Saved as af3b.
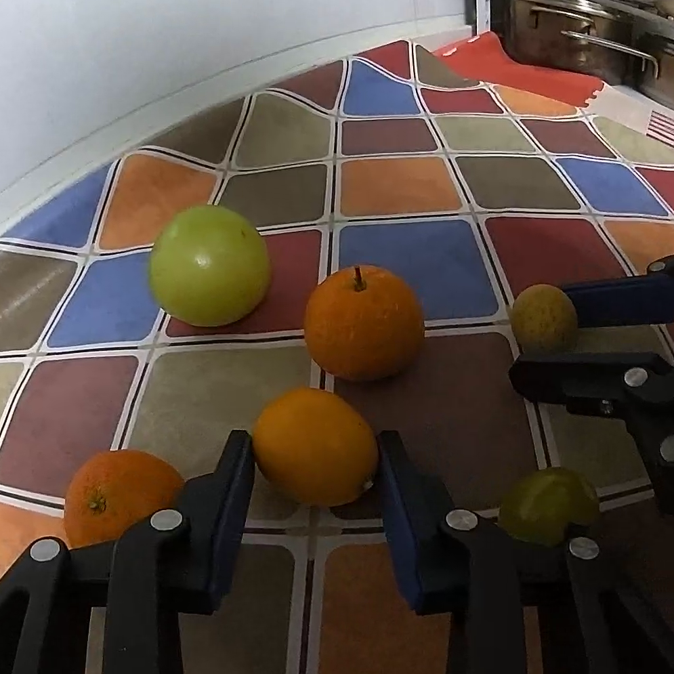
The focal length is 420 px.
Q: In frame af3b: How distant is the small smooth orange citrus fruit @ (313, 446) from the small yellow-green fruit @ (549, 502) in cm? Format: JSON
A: {"answer_cm": 6.3}
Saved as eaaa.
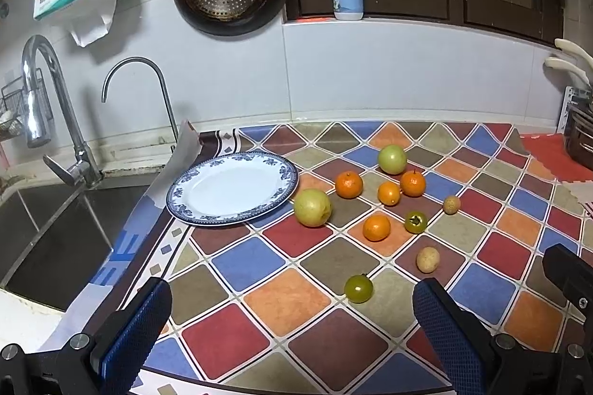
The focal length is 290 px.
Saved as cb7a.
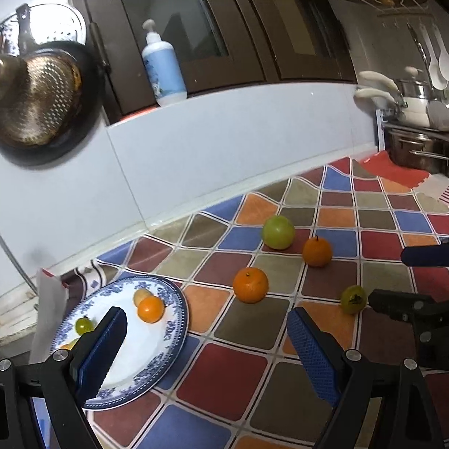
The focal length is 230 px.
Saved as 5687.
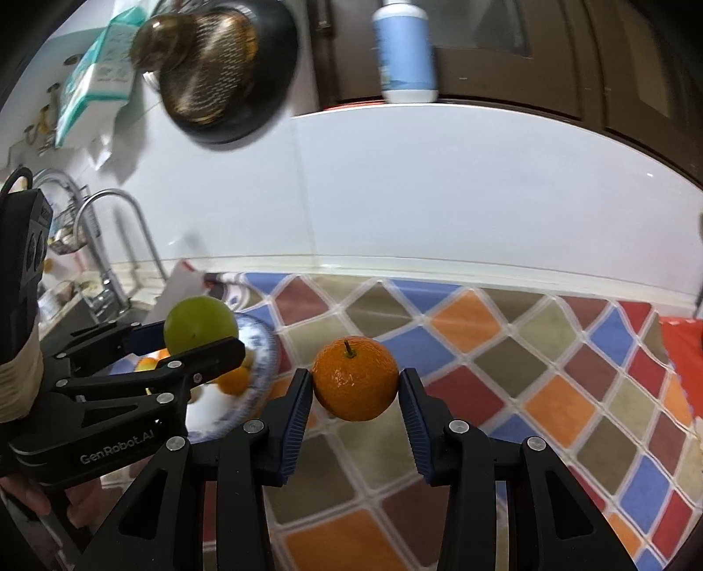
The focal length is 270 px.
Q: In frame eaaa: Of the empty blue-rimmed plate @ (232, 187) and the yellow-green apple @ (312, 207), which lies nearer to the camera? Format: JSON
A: {"answer": "yellow-green apple"}
